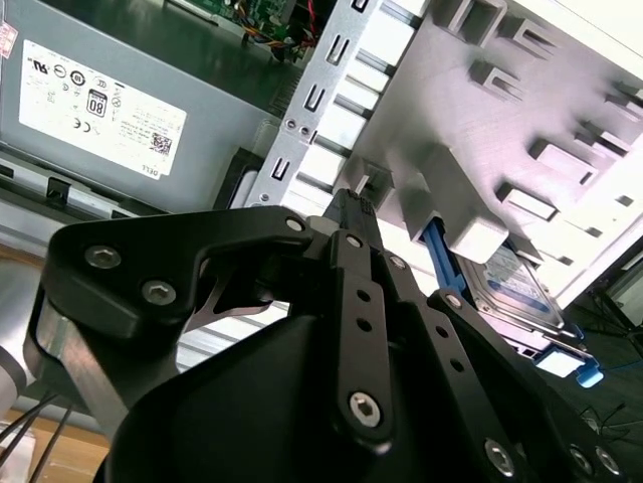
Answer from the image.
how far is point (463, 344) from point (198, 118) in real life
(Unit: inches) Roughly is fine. approx. 6 inches
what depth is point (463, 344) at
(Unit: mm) approx. 110 millimeters
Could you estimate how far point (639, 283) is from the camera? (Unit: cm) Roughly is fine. approx. 127 centimeters
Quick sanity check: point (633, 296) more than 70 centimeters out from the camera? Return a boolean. true
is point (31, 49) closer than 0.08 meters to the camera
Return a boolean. false
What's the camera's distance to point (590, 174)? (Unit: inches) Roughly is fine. approx. 14 inches
